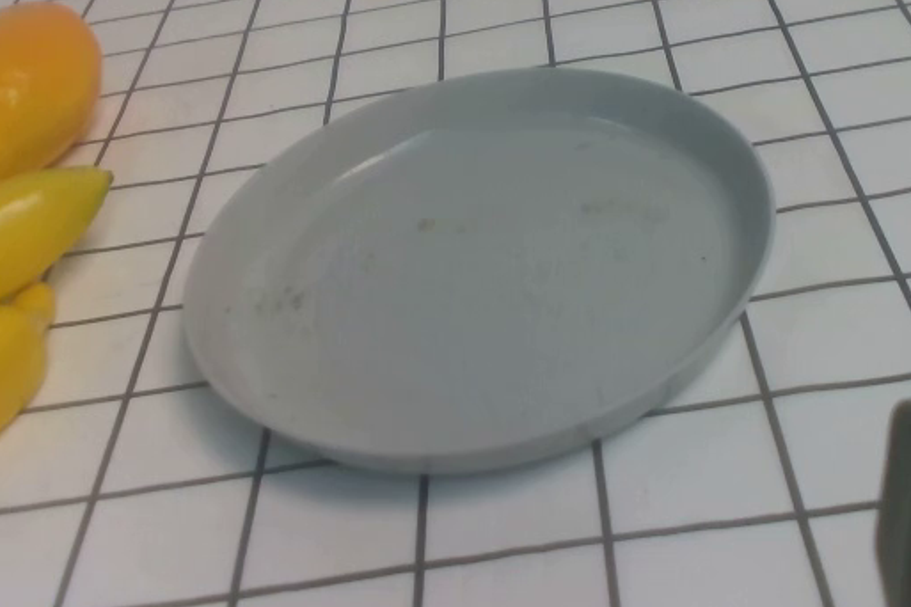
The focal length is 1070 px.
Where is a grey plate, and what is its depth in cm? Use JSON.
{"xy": [476, 270], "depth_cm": 35.8}
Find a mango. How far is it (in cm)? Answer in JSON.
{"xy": [34, 84], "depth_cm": 42.2}
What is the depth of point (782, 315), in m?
0.32
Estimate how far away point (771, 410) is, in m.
0.30
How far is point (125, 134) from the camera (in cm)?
46.9
